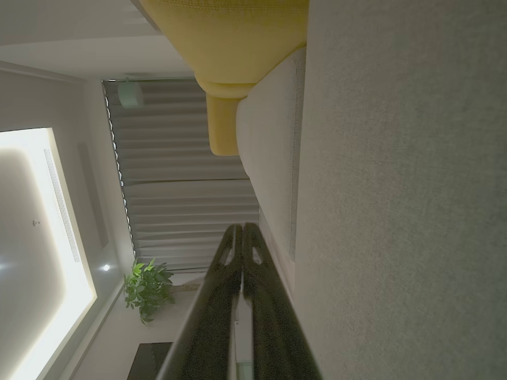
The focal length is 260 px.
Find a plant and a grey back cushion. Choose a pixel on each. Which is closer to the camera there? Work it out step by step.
Plant: pixel (147, 281), depth: about 351.9 cm
Grey back cushion: pixel (271, 107), depth: about 73.9 cm
Compare the depths: 73.9 < 351.9
Closer to the camera: grey back cushion
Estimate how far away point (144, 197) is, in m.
3.953
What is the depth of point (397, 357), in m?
0.179
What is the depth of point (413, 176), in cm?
15.8
